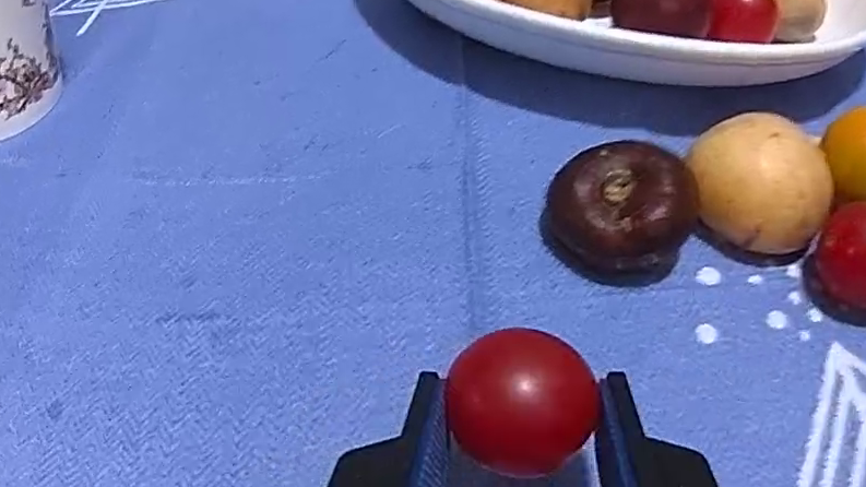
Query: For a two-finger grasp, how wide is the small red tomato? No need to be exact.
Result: 0.03 m
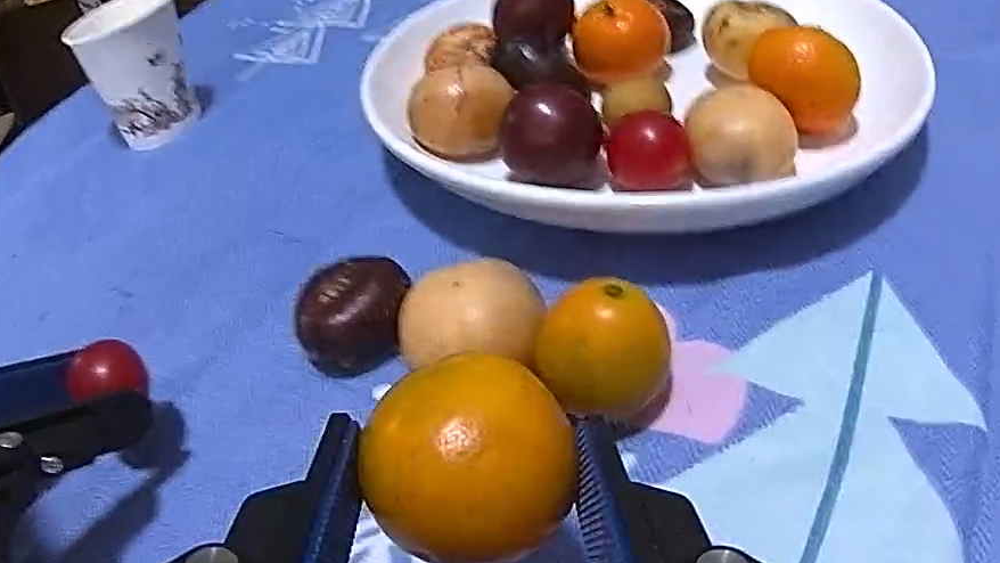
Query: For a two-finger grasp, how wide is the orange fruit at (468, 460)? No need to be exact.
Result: 0.04 m
